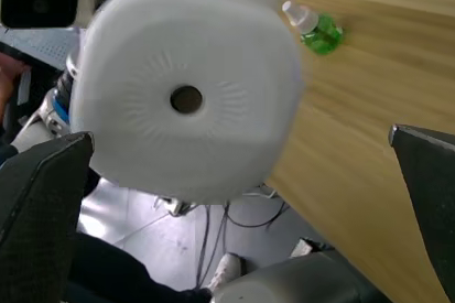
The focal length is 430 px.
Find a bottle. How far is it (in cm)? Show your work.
Pixel: (321, 33)
Edges: (287, 1), (334, 47)
Size in pixels = √((334 - 287)² + (47 - 1)²) = 66 px
True size ≈ 7.6 cm
Distance = focal length · true size / size in pixels = 430 · 7.6 / 66 = 49.5 cm
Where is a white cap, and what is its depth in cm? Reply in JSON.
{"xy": [301, 17], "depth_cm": 47.9}
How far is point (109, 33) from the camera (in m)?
0.10
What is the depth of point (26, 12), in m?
0.21
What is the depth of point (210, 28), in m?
0.10
